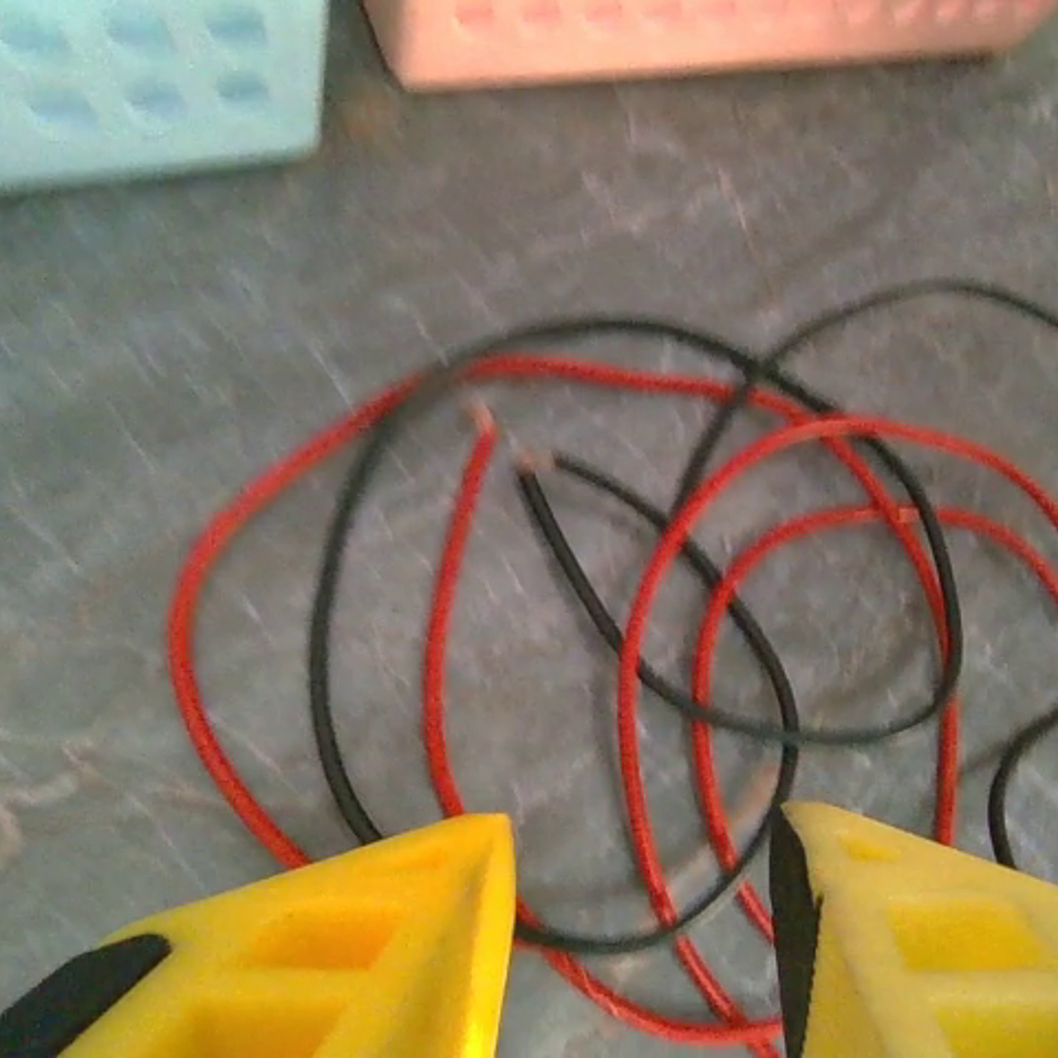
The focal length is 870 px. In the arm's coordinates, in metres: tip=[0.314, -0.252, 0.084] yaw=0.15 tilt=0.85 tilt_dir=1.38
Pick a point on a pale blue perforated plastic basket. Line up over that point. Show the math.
Pale blue perforated plastic basket: pixel (54, 89)
Going straight down, the gripper lands at: (508, 844)
Offset right in the picture ≈ -0.087 m
Offset up in the picture ≈ 0.115 m
Picture right, in the arm's axes = (cos(yaw), sin(yaw)) = (cos(0.15), sin(0.15)) = (0.989, 0.149)
Picture up, in the arm's axes = (-sin(yaw), cos(yaw)) = (-0.149, 0.989)
Move = offset right × picture right + offset up × picture up = -0.087 × (0.989, 0.149) + 0.115 × (-0.149, 0.989) = (-0.103, 0.101) m
Target = tip + move = (0.314, -0.252) + (-0.103, 0.101) = (0.211, -0.151) m
Distance to move = √((-0.103)² + 0.101²) = 0.144 m
Lined up before moving (within 0.02 m)? 0.144 ≥ 0.02, so no
